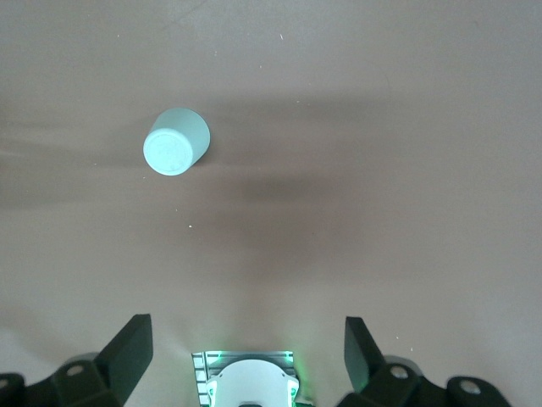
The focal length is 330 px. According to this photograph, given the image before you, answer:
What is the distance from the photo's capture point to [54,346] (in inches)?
24.46

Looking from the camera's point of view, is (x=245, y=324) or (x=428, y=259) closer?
(x=428, y=259)

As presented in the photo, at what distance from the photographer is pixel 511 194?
1.605 feet

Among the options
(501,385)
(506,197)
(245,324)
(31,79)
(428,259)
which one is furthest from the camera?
(501,385)

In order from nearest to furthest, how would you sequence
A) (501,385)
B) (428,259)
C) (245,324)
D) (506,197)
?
(506,197) → (428,259) → (245,324) → (501,385)

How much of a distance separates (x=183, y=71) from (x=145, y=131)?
0.096 m

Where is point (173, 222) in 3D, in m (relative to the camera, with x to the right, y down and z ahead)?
(-0.154, 0.027, 0.506)

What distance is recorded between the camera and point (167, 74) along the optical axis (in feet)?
1.350

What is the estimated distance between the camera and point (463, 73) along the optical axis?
41.4 cm

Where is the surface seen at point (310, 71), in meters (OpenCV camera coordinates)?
(0.047, -0.168, 0.412)

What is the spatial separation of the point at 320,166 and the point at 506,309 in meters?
0.452

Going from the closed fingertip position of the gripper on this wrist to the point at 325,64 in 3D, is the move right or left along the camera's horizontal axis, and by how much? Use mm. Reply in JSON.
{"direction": "right", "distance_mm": 76}

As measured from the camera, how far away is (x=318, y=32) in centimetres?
39.2

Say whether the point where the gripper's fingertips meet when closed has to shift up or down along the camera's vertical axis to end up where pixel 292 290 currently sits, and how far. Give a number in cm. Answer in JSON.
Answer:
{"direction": "down", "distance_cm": 8.8}

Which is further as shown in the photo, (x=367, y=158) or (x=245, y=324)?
(x=245, y=324)

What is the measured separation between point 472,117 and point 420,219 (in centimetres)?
16.1

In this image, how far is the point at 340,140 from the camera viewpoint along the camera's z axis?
0.451m

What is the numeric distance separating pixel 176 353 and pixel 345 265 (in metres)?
0.370

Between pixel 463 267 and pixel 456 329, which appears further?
pixel 456 329

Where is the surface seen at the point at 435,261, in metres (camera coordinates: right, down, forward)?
(0.271, 0.094, 0.542)

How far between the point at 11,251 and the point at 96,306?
161mm

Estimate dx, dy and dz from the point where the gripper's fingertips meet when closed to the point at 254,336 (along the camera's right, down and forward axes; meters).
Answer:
(-0.024, 0.187, 0.450)

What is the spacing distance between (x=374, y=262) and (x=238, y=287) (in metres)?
0.233

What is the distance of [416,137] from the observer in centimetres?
45.0

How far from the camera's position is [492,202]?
0.495 m

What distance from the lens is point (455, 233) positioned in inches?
20.43

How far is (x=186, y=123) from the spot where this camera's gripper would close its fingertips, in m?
0.296
